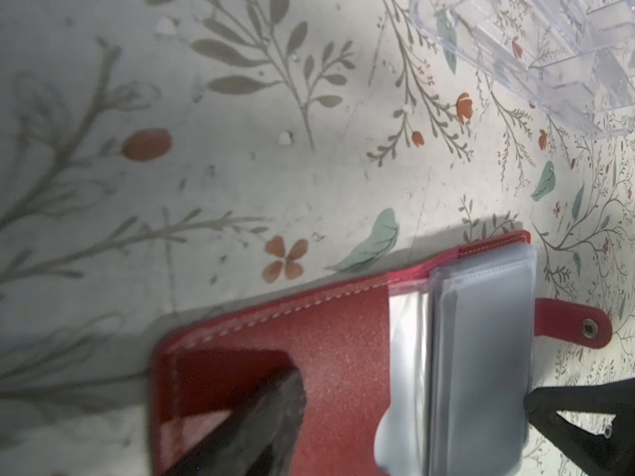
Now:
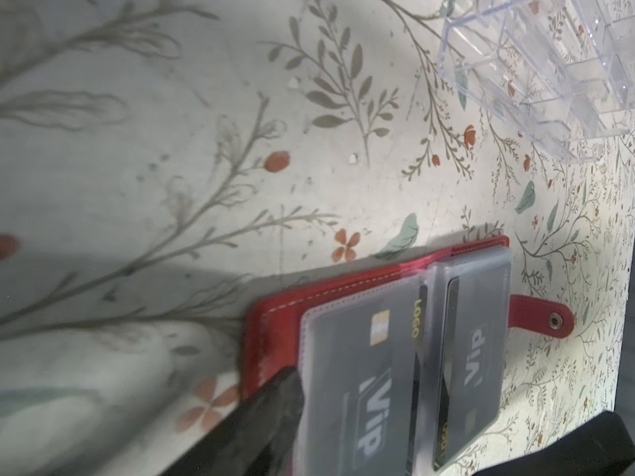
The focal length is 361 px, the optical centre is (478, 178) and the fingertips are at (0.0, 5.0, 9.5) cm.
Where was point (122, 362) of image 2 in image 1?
out of view
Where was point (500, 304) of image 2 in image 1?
[526, 312]
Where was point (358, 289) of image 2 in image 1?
[315, 310]
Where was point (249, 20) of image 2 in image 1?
out of view
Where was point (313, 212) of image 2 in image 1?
[223, 216]
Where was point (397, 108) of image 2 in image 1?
[352, 69]
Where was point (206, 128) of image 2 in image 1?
out of view
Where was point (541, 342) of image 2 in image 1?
[572, 347]
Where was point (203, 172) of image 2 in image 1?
out of view
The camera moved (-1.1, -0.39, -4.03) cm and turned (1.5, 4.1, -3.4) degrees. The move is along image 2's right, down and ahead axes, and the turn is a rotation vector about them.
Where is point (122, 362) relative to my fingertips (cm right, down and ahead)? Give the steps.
In image 1: out of view, so can't triangulate
Estimated depth ≈ 8.2 cm
Right of the camera ≈ -8.1 cm
Down from the camera ≈ 3.9 cm
From the fingertips = (right, down, depth) - fingertips = (-8.1, 3.9, 8.2) - (0.0, 5.0, 9.5) = (-8.1, -1.1, -1.3) cm
Would the fingertips close on that exact spot? no
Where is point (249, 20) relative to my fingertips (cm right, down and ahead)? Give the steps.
In image 1: out of view, so can't triangulate
Estimated depth ≈ 9.8 cm
Right of the camera ≈ -6.2 cm
Down from the camera ≈ -4.0 cm
From the fingertips = (right, down, depth) - fingertips = (-6.2, -4.0, 9.8) - (0.0, 5.0, 9.5) = (-6.2, -9.0, 0.3) cm
Would the fingertips close on that exact spot? no
